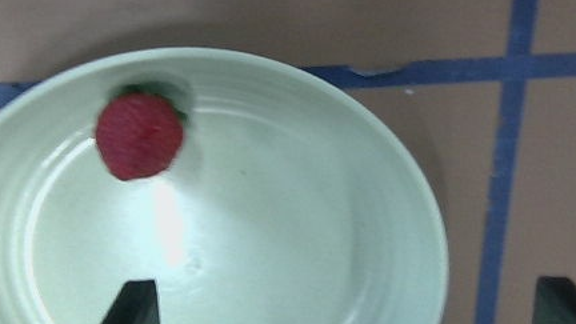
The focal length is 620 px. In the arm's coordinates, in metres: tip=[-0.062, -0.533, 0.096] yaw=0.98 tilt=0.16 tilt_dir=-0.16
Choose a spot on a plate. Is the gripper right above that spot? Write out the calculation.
Plate: at (287, 236)
Where the gripper would land: (318, 168)
Gap right in the image ~ -0.013 m
Gap up in the image ~ -0.031 m
Image right, in the arm's axes = (cos(yaw), sin(yaw)) = (cos(0.98), sin(0.98)) = (0.557, 0.830)
Image up, in the arm's axes = (-sin(yaw), cos(yaw)) = (-0.830, 0.557)
Move = gap right * image right + gap up * image up = -0.013 * (0.557, 0.830) + (-0.031) * (-0.830, 0.557) = (0.018, -0.028) m
New position = tip + move = (-0.062, -0.533) + (0.018, -0.028) = (-0.044, -0.561) m
Distance to move = sqrt(0.018**2 + (-0.028)**2) = 0.033 m
Lined up (within 0.02 m)? 0.033 >= 0.02, so no
